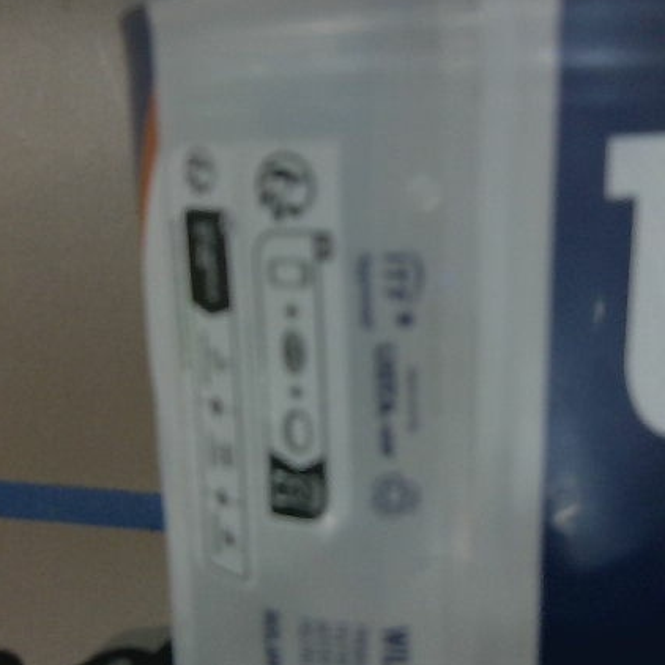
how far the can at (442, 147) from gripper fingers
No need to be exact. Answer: 12 centimetres
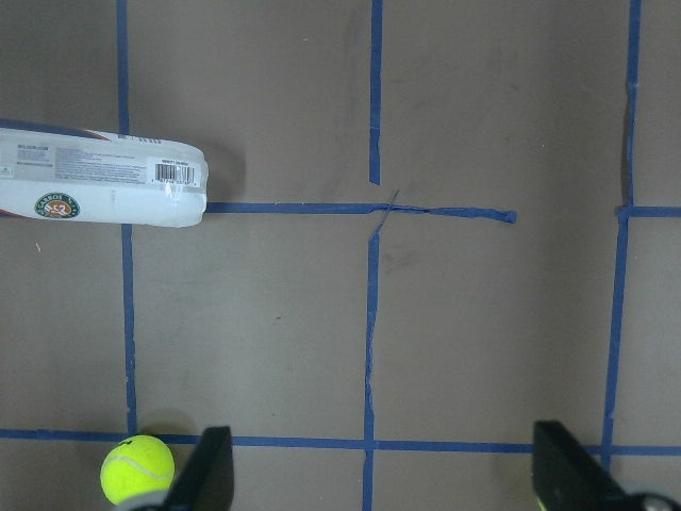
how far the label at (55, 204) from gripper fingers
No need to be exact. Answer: 36 centimetres
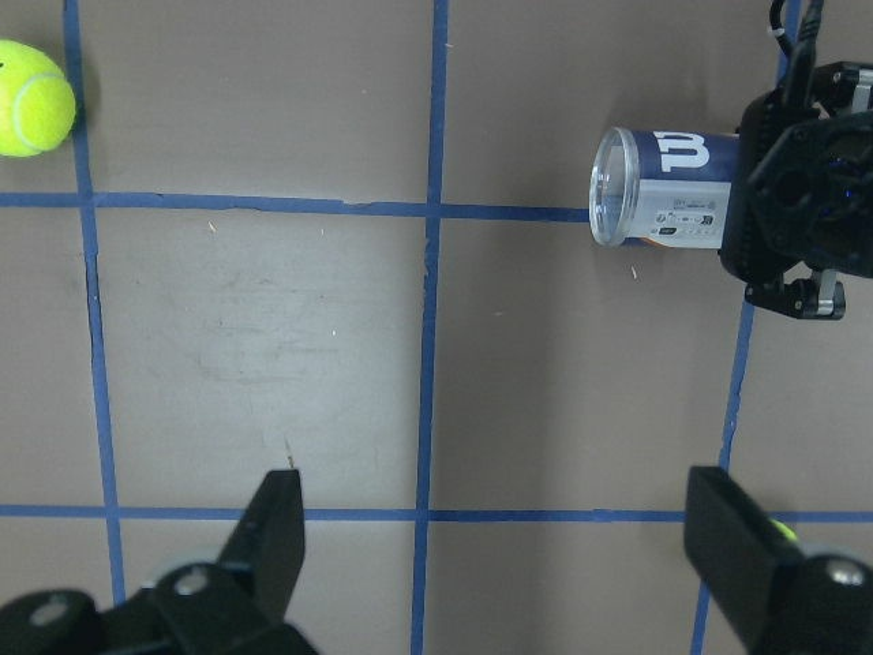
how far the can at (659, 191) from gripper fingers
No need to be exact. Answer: 27 centimetres
